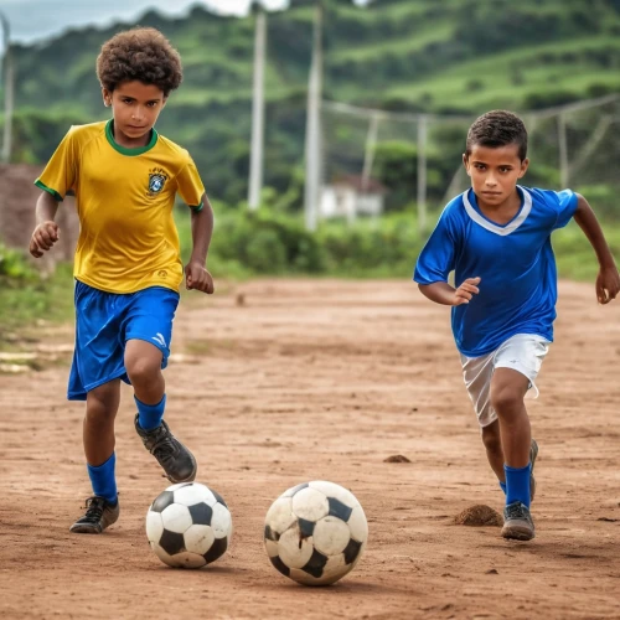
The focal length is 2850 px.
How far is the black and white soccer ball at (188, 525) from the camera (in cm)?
999.2
